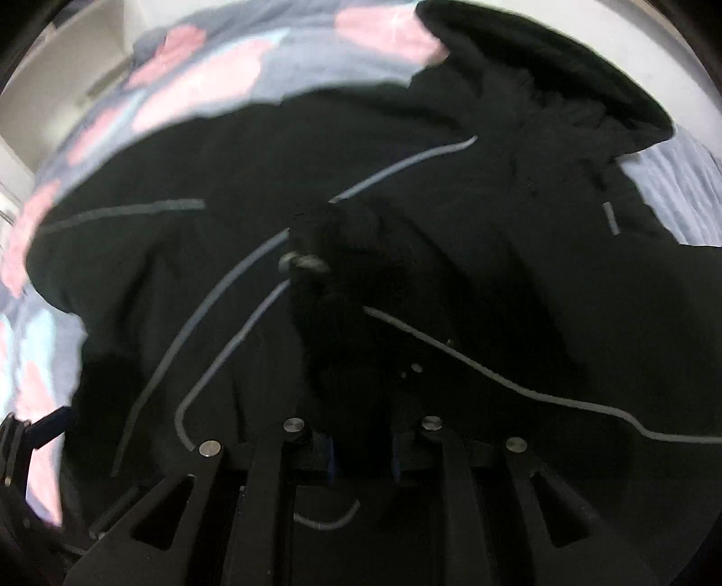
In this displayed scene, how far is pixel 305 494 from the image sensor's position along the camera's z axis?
104 mm

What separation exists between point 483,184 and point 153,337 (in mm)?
216

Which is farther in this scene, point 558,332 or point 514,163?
point 514,163

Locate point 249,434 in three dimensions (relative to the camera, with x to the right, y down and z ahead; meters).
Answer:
(-0.053, 0.065, 0.115)

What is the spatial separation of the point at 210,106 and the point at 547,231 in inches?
13.50

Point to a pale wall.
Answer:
(50, 86)

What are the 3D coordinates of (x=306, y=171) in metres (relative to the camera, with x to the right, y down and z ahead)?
(-0.032, -0.077, 0.151)

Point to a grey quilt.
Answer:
(235, 63)

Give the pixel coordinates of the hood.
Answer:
(555, 77)

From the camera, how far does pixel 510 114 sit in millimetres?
143

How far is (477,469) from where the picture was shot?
0.06 m

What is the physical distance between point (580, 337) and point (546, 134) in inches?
5.74

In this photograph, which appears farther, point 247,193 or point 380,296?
point 247,193

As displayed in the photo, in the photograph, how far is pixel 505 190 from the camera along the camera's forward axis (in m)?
0.14

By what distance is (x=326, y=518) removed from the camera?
0.329 ft

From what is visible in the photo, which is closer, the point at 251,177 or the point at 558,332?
the point at 558,332

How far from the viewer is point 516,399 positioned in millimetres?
105

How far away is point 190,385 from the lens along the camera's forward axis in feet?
0.41

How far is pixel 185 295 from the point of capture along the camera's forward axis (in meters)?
0.14

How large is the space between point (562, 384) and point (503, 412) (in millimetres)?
35
